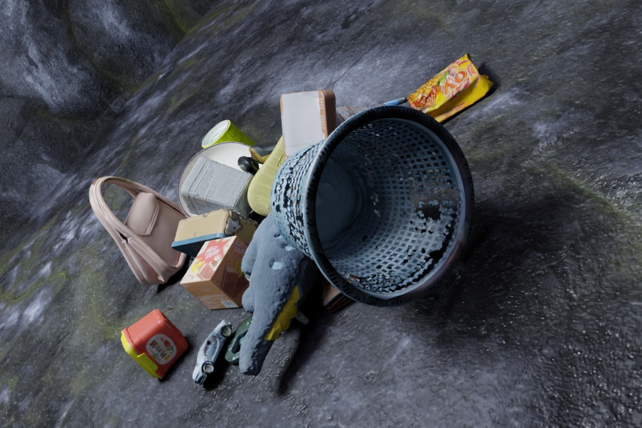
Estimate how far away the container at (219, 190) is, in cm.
122.7
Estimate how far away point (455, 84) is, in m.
1.037
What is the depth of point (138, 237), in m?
1.280
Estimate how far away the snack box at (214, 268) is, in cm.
110.4
